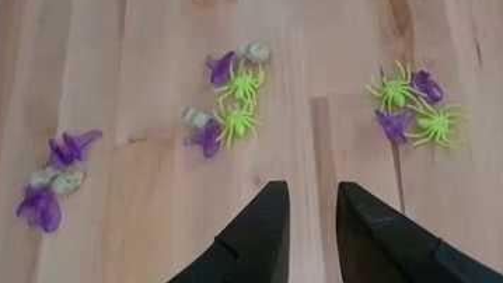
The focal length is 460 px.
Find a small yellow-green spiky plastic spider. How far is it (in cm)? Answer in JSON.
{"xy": [395, 91], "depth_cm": 25.9}
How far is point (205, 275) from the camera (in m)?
0.063
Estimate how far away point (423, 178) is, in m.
0.242
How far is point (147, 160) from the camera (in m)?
0.285
